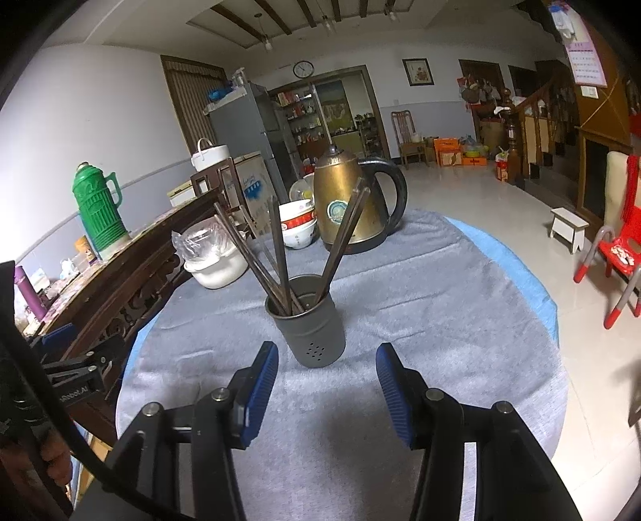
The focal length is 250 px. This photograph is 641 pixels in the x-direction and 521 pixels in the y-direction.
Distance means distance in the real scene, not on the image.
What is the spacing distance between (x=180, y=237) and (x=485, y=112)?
17.513 ft

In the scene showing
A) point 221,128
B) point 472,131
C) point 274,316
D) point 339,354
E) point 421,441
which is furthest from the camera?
point 472,131

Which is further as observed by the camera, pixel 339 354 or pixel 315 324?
pixel 339 354

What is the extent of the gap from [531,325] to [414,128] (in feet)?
15.160

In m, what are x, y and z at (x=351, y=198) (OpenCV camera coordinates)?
(0.023, -0.073, 0.204)

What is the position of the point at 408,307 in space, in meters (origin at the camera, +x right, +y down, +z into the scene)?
(0.126, 0.038, 0.360)

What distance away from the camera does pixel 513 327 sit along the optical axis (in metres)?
0.259

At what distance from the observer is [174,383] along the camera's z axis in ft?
1.136

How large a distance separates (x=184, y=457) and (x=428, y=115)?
16.600 ft

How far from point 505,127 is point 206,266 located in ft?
16.314

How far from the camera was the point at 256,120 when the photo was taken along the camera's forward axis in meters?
2.350

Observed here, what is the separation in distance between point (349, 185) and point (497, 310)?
0.357 m

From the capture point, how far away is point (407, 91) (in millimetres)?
3270

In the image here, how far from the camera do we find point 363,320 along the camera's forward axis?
14.38 inches

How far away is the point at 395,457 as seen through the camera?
0.193 metres

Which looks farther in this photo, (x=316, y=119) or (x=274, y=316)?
(x=316, y=119)

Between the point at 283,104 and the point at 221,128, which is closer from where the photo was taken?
the point at 221,128

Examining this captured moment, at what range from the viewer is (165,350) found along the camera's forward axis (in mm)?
430

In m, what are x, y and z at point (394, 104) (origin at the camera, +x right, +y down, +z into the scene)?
(1.251, -3.208, 3.460)

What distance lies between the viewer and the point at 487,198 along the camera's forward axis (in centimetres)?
201.8

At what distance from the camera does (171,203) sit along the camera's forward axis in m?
1.684

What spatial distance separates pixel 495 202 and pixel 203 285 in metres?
2.524

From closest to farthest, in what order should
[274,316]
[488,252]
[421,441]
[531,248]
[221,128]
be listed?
[421,441] < [274,316] < [488,252] < [531,248] < [221,128]
